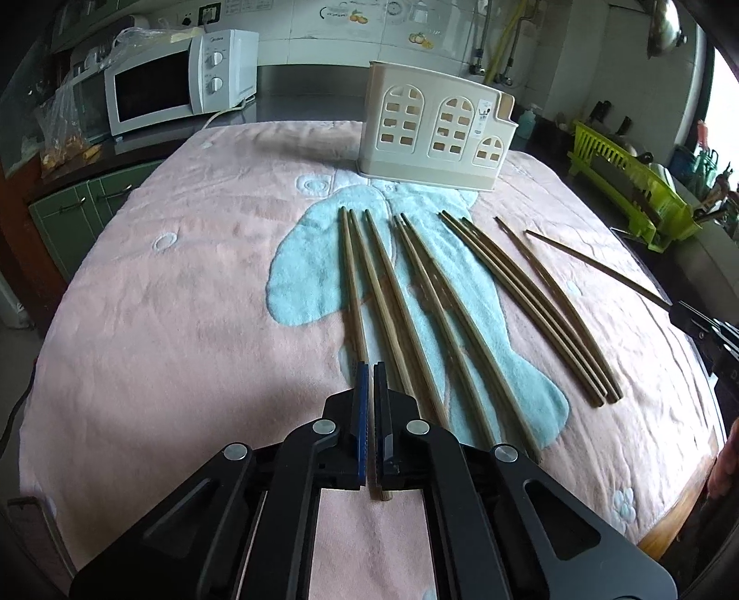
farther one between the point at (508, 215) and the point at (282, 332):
The point at (508, 215)
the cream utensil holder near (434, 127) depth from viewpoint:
27.6 cm
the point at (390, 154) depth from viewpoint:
30.1 cm
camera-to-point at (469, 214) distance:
30.0 cm
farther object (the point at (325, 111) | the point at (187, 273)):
The point at (325, 111)
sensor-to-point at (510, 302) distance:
21.7 cm
